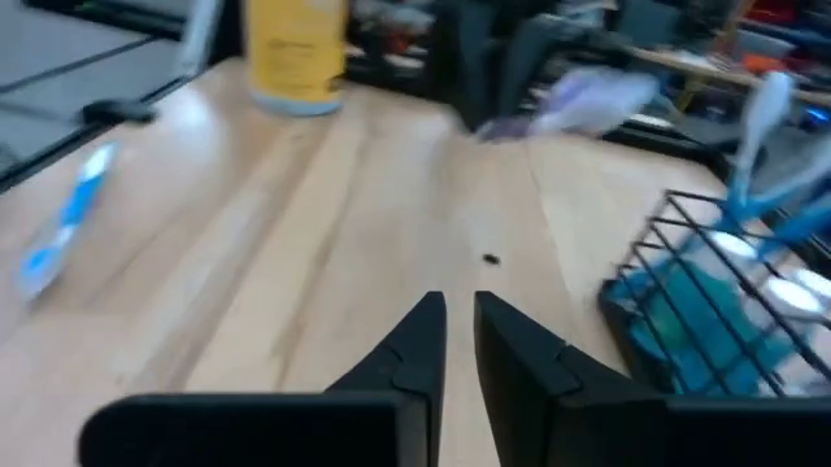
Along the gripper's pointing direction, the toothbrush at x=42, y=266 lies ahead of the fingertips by eleven centimetres.
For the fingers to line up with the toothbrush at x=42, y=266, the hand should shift twenty-two centimetres to the left.
